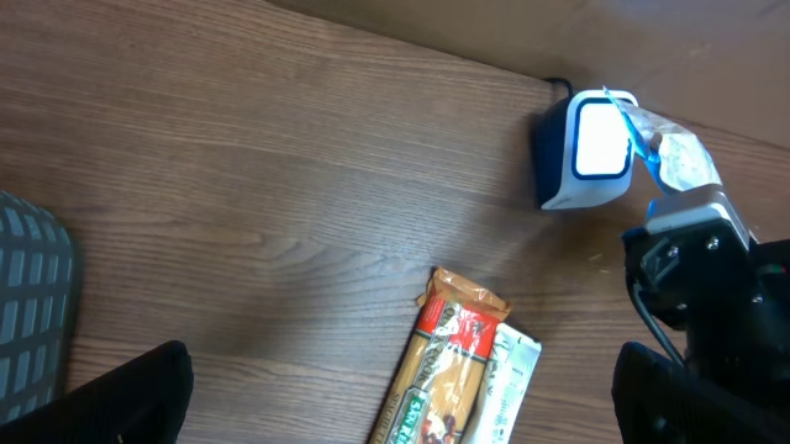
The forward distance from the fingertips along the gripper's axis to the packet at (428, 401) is 210 millimetres.
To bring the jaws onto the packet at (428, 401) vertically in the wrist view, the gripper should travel 263 millimetres down.
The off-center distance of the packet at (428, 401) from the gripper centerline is 32 millimetres to the right.
